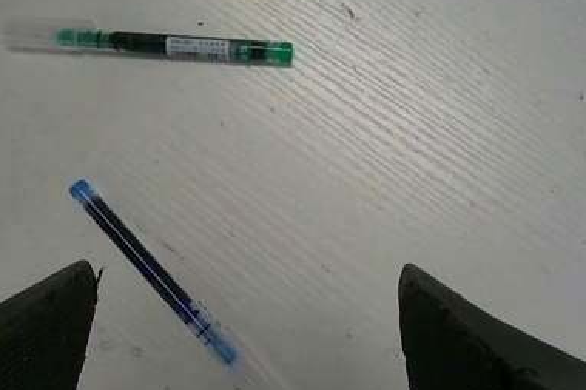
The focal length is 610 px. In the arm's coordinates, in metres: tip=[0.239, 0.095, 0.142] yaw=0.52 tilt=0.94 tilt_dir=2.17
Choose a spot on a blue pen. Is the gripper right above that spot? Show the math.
Blue pen: pixel (216, 339)
Where the gripper would land: (286, 259)
Offset right in the picture ≈ -0.031 m
Offset up in the picture ≈ -0.039 m
Picture right, in the arm's axes = (cos(yaw), sin(yaw)) = (cos(0.52), sin(0.52)) = (0.868, 0.497)
Picture up, in the arm's axes = (-sin(yaw), cos(yaw)) = (-0.497, 0.868)
Move = offset right × picture right + offset up × picture up = -0.031 × (0.868, 0.497) + (-0.039) × (-0.497, 0.868) = (-0.008, -0.049) m
Target = tip + move = (0.239, 0.095) + (-0.008, -0.049) = (0.231, 0.046) m
Distance to move = √((-0.008)² + (-0.049)²) = 0.050 m
Lined up (within 0.02 m)? 0.050 ≥ 0.02, so no
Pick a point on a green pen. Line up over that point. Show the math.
Green pen: pixel (31, 34)
Where the gripper would land: (286, 259)
Offset right in the picture ≈ -0.127 m
Offset up in the picture ≈ 0.108 m
Picture right, in the arm's axes = (cos(yaw), sin(yaw)) = (cos(0.52), sin(0.52)) = (0.868, 0.497)
Picture up, in the arm's axes = (-sin(yaw), cos(yaw)) = (-0.497, 0.868)
Move = offset right × picture right + offset up × picture up = -0.127 × (0.868, 0.497) + 0.108 × (-0.497, 0.868) = (-0.164, 0.031) m
Target = tip + move = (0.239, 0.095) + (-0.164, 0.031) = (0.075, 0.126) m
Distance to move = √((-0.164)² + 0.031²) = 0.167 m
Lined up before the move (within 0.02 m)? 0.167 ≥ 0.02, so no
